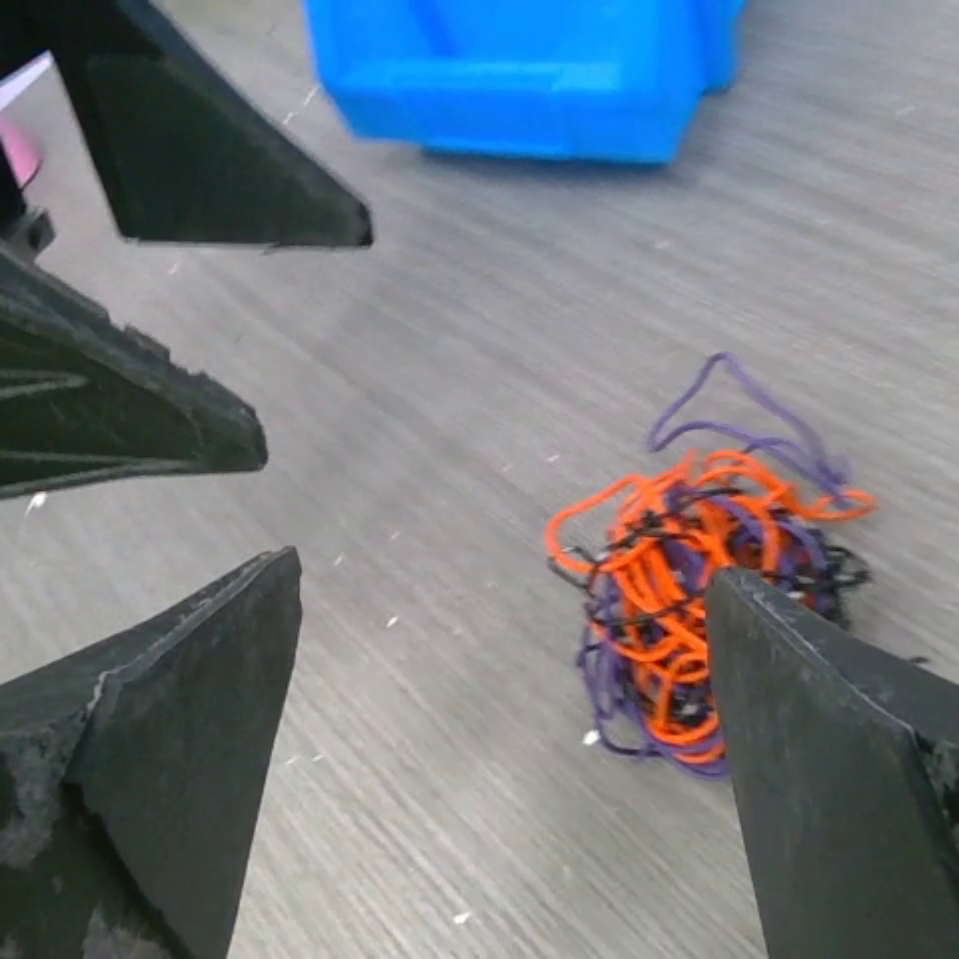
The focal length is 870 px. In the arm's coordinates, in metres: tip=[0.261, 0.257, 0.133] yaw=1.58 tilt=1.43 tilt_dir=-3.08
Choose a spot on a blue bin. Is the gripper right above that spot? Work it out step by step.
Blue bin: at (508, 78)
Where the gripper would land: (619, 715)
Error right in the image: about -0.020 m
Error up in the image: about 0.229 m
Image right, in the arm's axes = (cos(yaw), sin(yaw)) = (cos(1.58), sin(1.58)) = (-0.009, 1.000)
Image up, in the arm's axes = (-sin(yaw), cos(yaw)) = (-1.000, -0.009)
Move = error right * image right + error up * image up = -0.020 * (-0.009, 1.000) + 0.229 * (-1.000, -0.009) = (-0.229, -0.022) m
New position = tip + move = (0.261, 0.257) + (-0.229, -0.022) = (0.032, 0.235) m
Length of the move = sqrt((-0.229)^2 + (-0.022)^2) = 0.230 m
Lined up (within 0.02 m)? 0.230 >= 0.02, so no
